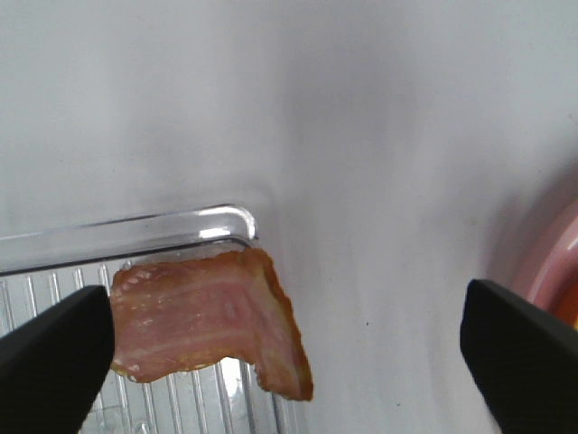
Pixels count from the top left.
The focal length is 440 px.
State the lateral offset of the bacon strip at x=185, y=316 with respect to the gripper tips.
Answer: Left: 4.3 cm
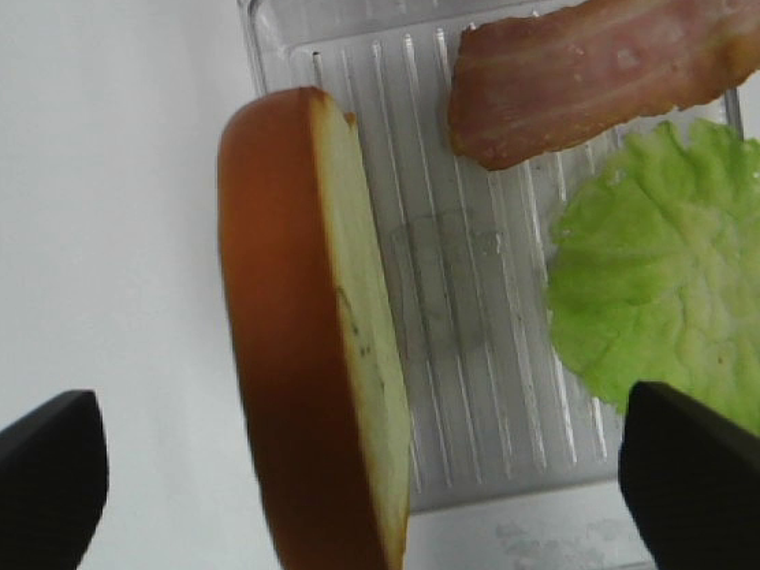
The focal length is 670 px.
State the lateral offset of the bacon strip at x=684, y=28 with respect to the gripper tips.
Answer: Right: 9.5 cm
